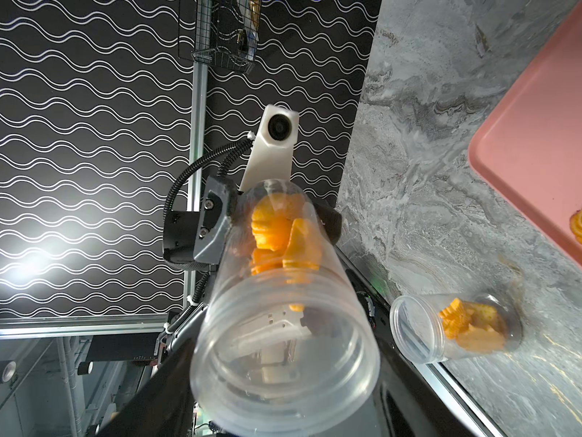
How far off is the spot at pixel (494, 382) from whoever took this picture?
(a) 30.2 cm
(b) 17.0 cm
Answer: a
Could you estimate how far the spot at pixel (256, 59) is from the camera?
(a) 108.7 cm
(b) 17.3 cm
(c) 31.9 cm
(d) 58.9 cm
Answer: d
At what distance from the camera does the spot at pixel (147, 191) appear?
(a) 117.5 cm
(b) 59.5 cm
(c) 83.6 cm
Answer: b
Depth reading at the spot at pixel (486, 50)?
(a) 123.3 cm
(b) 33.0 cm
(c) 63.8 cm
(d) 17.1 cm
Answer: b
From the camera's point of view, is the spot at pixel (113, 346) or the spot at pixel (477, 196) farther away?
(a) the spot at pixel (477, 196)
(b) the spot at pixel (113, 346)
Answer: b
Please tell me the depth of the spot at pixel (440, 127) as seen from the camera.
(a) 39.0 cm
(b) 79.6 cm
Answer: a
